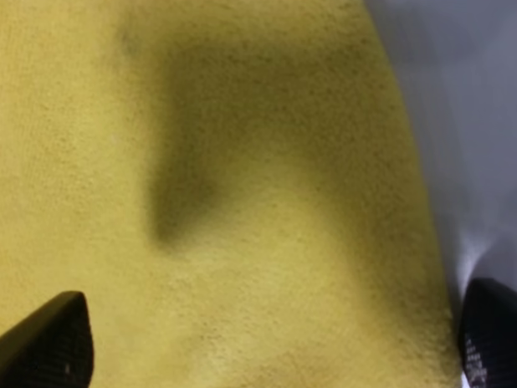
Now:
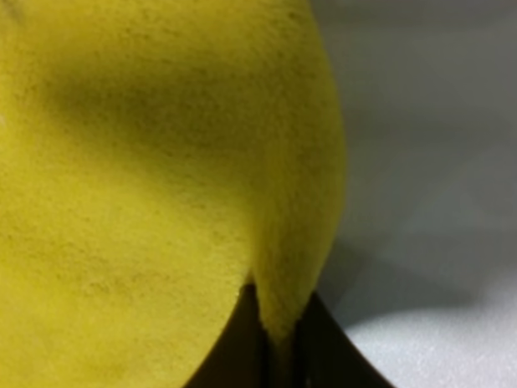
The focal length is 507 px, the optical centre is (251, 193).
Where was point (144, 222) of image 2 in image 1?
[242, 272]
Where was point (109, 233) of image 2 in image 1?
[210, 280]
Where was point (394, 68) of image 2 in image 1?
[478, 149]
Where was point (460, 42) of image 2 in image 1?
out of view
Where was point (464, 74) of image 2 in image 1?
out of view
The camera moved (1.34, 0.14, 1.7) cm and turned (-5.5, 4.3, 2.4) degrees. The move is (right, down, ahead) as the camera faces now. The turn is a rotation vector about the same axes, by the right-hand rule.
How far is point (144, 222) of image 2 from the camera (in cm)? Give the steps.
In image 1: (242, 272)
Lens distortion: small
With the camera's turn undone = (242, 272) rotated by (5.5, -4.3, -2.4) degrees = (206, 224)
Shift in x = 206 − 144 = 62 px
Pixels from centre = 206 − 251 = -45 px
Depth = (focal length × move right − pixels from centre × move ahead) / shift = (507 × 1.34 − (-45) × 1.7) / 62 = (679.38 − (-76.5)) / 62 = 755.88 / 62 = 12.2 cm
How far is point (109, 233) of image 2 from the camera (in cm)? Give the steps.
In image 1: (210, 280)
Lens distortion: small
With the camera's turn undone = (210, 280) rotated by (5.5, -4.3, -2.4) degrees = (175, 234)
Shift in x = 175 − 109 = 66 px
Pixels from centre = 175 − 251 = -76 px
Depth = (focal length × move right − pixels from centre × move ahead) / shift = (507 × 1.34 − (-76) × 1.7) / 66 = (679.38 − (-129.2)) / 66 = 808.58 / 66 = 12.3 cm
